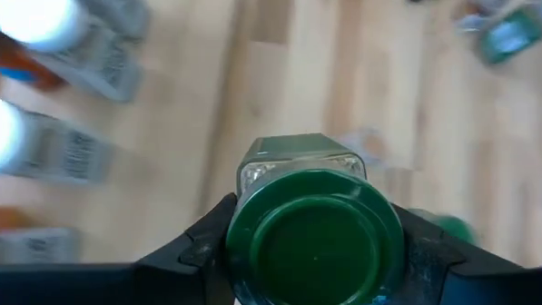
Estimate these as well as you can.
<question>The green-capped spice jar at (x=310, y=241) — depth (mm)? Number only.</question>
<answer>72</answer>
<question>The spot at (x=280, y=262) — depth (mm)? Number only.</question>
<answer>72</answer>
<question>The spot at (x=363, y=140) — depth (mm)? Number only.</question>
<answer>274</answer>
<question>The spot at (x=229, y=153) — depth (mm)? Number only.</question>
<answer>325</answer>
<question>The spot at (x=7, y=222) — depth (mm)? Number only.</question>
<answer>234</answer>
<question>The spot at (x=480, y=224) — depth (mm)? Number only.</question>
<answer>324</answer>
